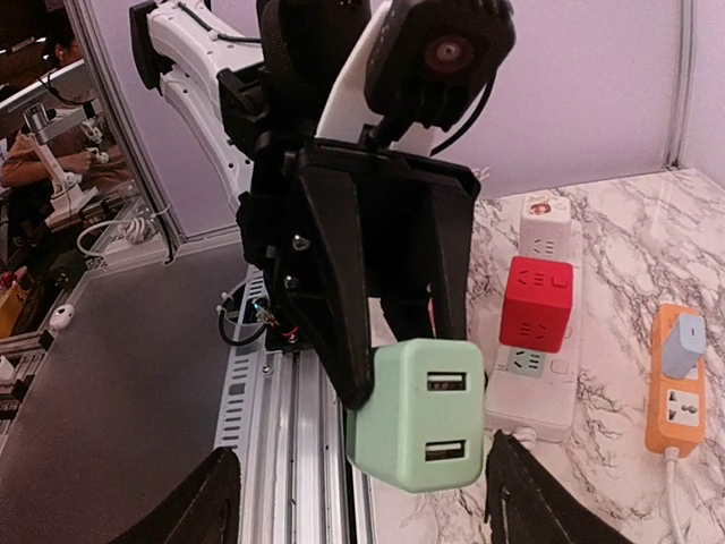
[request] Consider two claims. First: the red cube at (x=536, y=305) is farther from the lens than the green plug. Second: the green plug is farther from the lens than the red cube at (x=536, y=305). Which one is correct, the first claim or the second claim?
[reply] the first claim
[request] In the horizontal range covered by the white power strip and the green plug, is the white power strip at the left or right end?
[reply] right
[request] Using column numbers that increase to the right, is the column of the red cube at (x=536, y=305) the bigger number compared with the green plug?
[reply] yes
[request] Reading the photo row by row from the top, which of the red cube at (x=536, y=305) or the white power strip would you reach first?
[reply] the red cube
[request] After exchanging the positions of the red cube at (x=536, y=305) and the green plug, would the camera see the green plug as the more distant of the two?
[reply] yes
